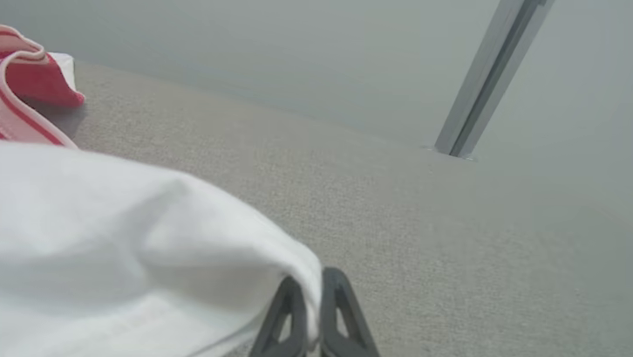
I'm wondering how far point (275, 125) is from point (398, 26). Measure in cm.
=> 35.5
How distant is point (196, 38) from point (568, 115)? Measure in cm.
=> 57.9
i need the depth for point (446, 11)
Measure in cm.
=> 62.6
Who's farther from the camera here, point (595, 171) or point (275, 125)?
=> point (595, 171)
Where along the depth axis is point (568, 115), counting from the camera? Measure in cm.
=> 69.1
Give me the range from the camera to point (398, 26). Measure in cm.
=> 64.0
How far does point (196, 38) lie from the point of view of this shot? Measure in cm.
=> 66.5
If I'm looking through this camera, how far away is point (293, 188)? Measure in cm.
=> 28.4
